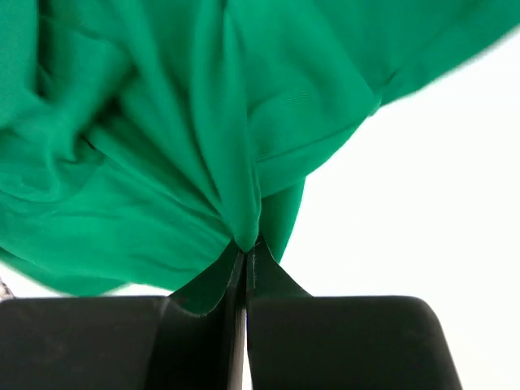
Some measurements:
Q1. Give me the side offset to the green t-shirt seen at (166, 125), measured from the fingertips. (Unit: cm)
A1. left by 4.3 cm

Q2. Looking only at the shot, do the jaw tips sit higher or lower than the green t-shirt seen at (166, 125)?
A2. lower

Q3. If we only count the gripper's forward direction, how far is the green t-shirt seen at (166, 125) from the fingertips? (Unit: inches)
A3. 2.0 in

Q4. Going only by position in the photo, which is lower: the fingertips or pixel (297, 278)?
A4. pixel (297, 278)

